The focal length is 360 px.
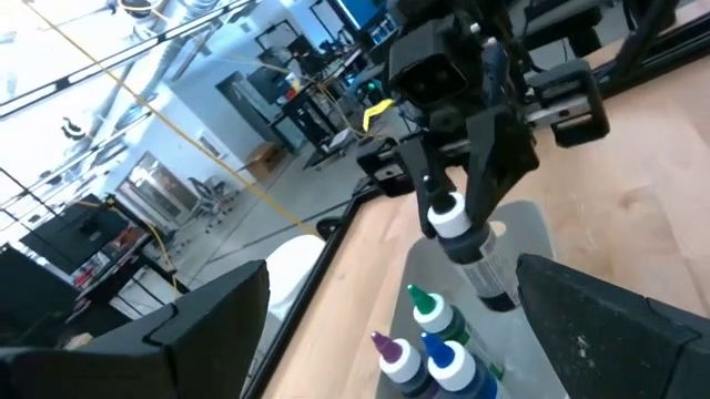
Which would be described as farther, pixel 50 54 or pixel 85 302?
pixel 50 54

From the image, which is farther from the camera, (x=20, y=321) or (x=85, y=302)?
(x=85, y=302)

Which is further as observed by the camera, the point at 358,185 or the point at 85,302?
the point at 85,302

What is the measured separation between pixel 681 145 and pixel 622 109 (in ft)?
0.396

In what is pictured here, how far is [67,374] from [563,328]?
9.4 cm

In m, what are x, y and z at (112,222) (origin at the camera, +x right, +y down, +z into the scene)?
(-1.983, 0.152, 2.884)

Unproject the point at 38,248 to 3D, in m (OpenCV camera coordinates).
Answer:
(-2.245, 0.320, 2.500)

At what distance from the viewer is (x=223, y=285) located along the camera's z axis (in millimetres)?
84

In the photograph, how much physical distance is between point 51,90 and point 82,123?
99.2 cm

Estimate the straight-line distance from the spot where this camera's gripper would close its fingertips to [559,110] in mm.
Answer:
183

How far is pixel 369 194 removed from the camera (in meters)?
0.778

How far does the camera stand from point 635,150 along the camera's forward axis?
39.5 centimetres

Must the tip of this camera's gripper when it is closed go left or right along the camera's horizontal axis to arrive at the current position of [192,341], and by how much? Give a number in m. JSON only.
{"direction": "left", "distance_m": 0.041}

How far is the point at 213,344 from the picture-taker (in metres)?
0.073

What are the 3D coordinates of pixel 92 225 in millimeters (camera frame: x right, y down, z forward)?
(-2060, 172, 2767)

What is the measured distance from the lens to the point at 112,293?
2841 millimetres

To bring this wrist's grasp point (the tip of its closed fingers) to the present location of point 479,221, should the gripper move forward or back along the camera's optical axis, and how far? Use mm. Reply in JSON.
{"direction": "forward", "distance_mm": 114}

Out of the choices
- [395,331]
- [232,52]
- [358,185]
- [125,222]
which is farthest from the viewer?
[232,52]

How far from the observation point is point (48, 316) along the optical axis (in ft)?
7.934

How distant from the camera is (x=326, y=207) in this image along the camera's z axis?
3.579 metres

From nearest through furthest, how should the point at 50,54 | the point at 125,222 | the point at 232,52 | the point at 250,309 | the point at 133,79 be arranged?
the point at 250,309 → the point at 125,222 → the point at 50,54 → the point at 133,79 → the point at 232,52

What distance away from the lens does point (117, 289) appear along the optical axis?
9.414 ft

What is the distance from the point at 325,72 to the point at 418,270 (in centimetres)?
487.2

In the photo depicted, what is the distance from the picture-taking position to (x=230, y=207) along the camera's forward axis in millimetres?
5389

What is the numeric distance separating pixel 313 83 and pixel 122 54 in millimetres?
2264

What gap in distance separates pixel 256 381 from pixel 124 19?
522.7 centimetres

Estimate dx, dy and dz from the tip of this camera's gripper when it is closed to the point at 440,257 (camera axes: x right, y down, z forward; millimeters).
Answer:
(81, 40, 284)
